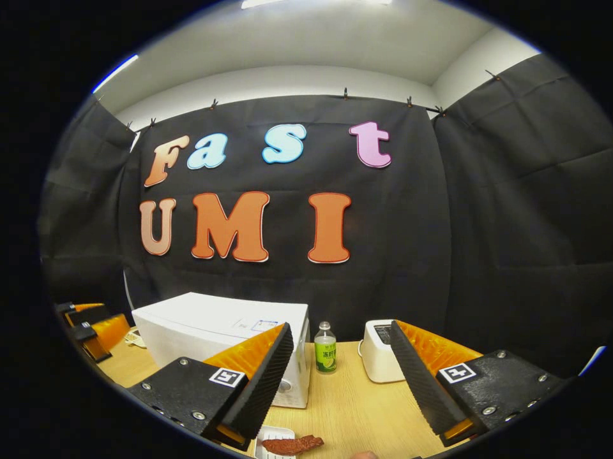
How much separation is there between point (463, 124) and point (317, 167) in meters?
0.795

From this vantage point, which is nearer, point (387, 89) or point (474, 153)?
point (474, 153)

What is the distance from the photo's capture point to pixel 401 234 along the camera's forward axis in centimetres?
76.9

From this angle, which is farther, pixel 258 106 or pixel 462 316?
pixel 258 106

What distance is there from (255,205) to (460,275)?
94.1cm

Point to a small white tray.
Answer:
(272,440)

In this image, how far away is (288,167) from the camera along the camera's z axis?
826mm

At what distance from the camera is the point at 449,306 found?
69.5 centimetres

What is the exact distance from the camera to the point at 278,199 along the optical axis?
816 mm

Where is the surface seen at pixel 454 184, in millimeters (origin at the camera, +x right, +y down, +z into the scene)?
(688, -252, 757)

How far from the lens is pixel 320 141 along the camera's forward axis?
2.729 ft

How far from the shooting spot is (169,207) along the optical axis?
83.3cm

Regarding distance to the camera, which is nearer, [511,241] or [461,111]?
[511,241]

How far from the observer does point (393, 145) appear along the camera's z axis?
81.5cm

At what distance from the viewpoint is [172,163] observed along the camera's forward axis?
85.0 cm

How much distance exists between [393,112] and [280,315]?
44.90 inches

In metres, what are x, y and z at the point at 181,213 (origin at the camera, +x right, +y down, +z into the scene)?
(-0.608, -0.087, 0.844)

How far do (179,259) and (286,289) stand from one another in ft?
1.790
